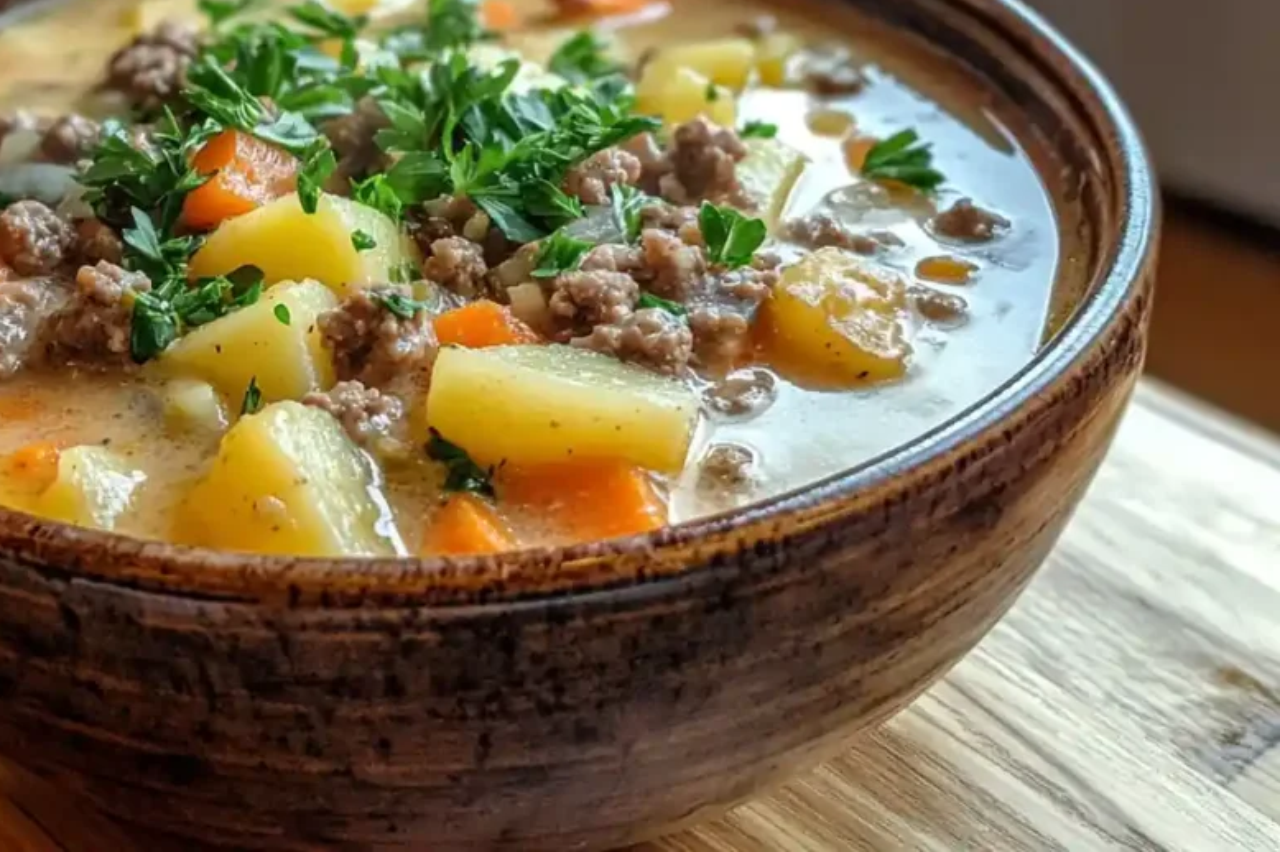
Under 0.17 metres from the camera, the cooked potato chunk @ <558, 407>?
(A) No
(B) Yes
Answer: (A) No
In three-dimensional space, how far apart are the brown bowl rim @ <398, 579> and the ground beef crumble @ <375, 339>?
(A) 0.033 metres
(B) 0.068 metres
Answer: (B) 0.068 metres
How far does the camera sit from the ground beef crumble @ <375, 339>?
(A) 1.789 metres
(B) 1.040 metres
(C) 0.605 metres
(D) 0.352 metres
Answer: (D) 0.352 metres
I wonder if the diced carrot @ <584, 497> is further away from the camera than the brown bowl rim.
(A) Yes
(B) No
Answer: (A) Yes
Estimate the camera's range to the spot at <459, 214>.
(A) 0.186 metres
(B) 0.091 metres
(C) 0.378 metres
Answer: (C) 0.378 metres
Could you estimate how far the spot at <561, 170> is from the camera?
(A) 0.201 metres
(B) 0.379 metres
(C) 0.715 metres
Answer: (B) 0.379 metres
